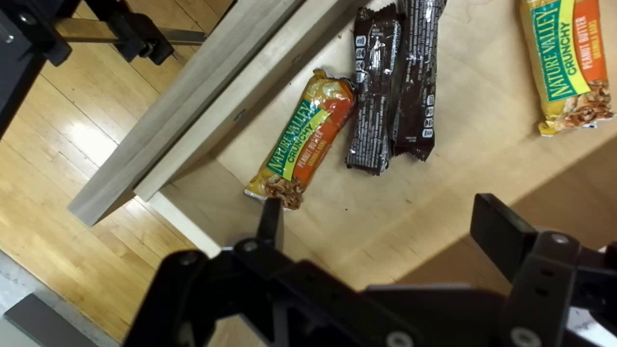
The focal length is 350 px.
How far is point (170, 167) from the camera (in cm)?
23.0
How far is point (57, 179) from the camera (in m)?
1.20
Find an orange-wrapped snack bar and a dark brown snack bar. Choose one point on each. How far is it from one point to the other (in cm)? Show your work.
Orange-wrapped snack bar: at (281, 180), depth ≈ 29.7 cm
Dark brown snack bar: at (412, 133), depth ≈ 27.0 cm
Gap across the image ≈ 10.9 cm
Depth gap = 29.7 − 27.0 = 2.7 cm
Distance = √(gap across the image² + depth gap²) = √(10.9² + 2.7²) = 11.2 cm
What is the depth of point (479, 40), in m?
0.26
